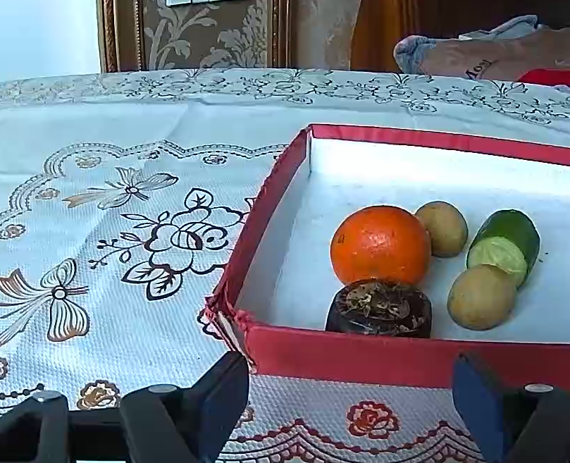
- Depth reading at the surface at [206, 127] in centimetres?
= 44.3
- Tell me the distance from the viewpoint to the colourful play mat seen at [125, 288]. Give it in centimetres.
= can't see any colourful play mat
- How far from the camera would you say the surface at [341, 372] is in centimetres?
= 19.1
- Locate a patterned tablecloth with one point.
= [39, 225]
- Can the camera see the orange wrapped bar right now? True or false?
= false
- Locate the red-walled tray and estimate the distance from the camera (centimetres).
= [553, 361], 17.1 centimeters
